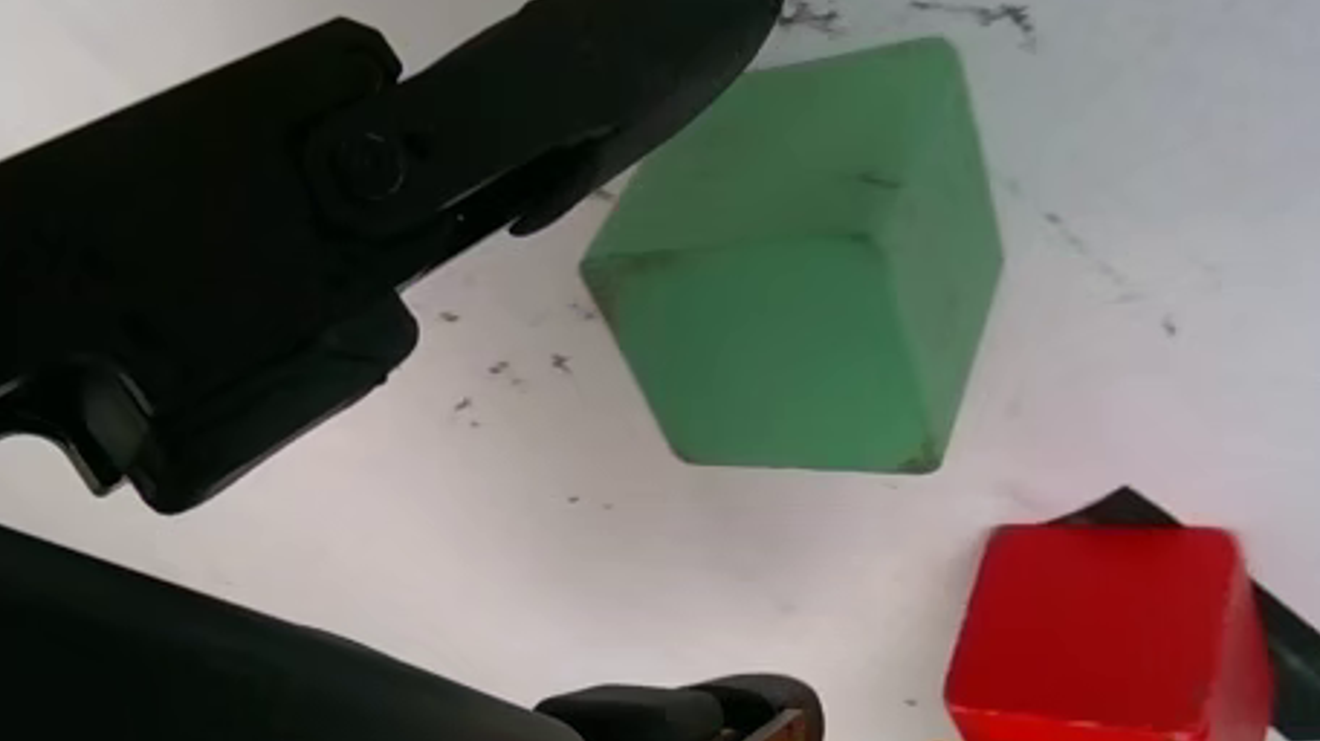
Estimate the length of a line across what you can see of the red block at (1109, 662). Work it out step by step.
Real span ≈ 6.4 cm
Opposite edges: (962, 621), (1274, 710)
Span in the image = √((1274 - 962)² + (710 - 621)²) = 324 px
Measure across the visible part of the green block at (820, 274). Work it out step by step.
Real span ≈ 6.7 cm
Opposite edges: (603, 317), (1001, 239)
Span in the image = √((1001 - 603)² + (317 - 239)²) = 406 px
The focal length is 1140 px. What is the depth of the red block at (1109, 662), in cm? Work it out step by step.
Depth = focal length · real span / span in the image = 1140 · 6.4 / 324 = 22.5 cm
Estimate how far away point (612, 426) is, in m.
0.301
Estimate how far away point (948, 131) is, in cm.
16.4
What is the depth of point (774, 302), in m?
0.158
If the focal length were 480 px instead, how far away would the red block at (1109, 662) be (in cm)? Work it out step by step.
Depth = focal length · real span / span in the image = 480 · 6.4 / 324 = 9.5 cm
